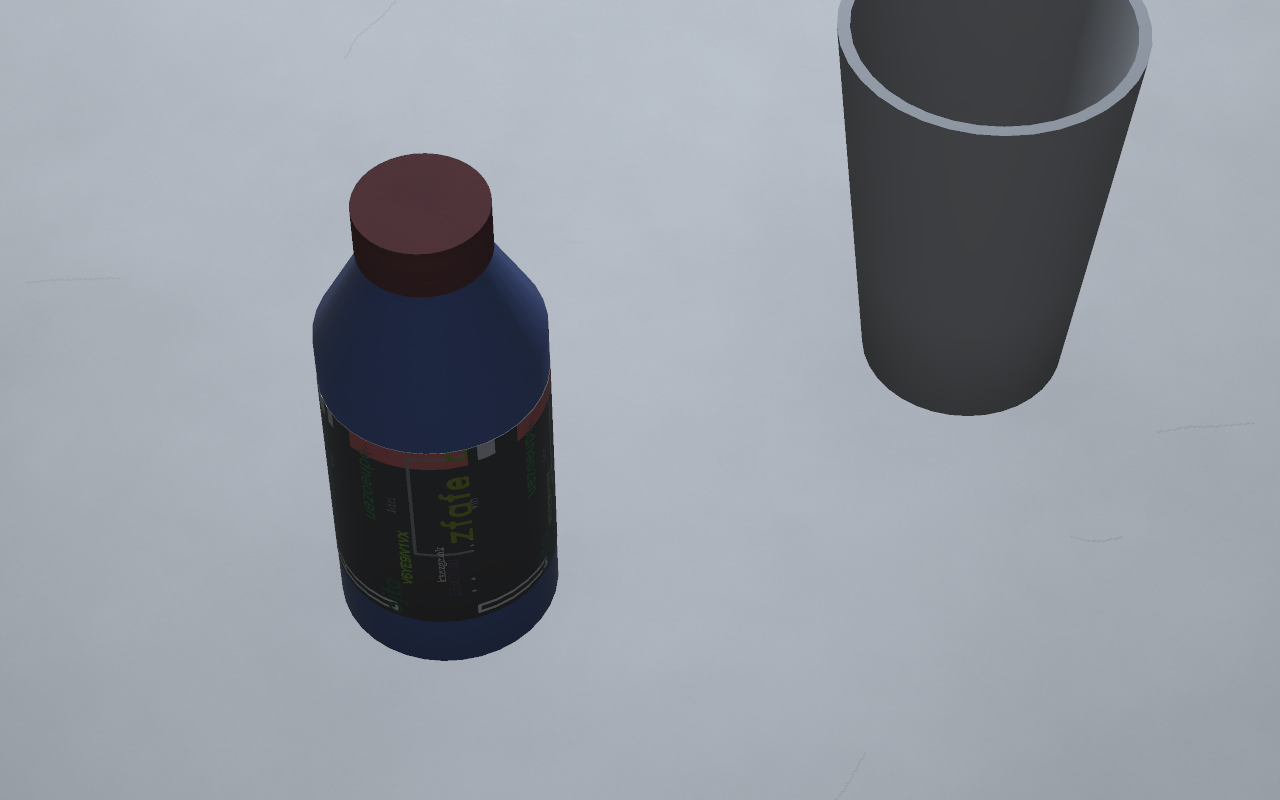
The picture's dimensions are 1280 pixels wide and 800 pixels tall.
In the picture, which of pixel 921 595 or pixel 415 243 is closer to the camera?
pixel 415 243

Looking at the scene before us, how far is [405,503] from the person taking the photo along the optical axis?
2.286 ft

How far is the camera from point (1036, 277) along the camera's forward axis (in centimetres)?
74.7

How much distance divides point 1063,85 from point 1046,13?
0.019 metres

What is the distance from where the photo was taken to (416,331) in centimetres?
66.7

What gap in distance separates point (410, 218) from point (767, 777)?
0.156m

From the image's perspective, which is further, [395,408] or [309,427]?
[309,427]

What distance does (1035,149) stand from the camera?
0.706 meters

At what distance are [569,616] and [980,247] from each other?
13.0cm

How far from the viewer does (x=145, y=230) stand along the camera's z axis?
0.833 meters

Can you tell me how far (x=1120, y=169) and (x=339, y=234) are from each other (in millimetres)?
209

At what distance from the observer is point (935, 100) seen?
2.555 feet

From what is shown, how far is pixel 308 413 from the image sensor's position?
790 mm

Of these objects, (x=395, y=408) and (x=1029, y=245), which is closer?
(x=395, y=408)

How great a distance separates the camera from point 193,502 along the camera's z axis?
0.771 metres

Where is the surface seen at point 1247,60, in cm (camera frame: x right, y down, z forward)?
(16.8, -9.4, 87.5)

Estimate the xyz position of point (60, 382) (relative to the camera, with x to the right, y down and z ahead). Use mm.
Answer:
(-146, -4, 797)

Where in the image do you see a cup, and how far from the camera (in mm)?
(980, 197), 719 mm
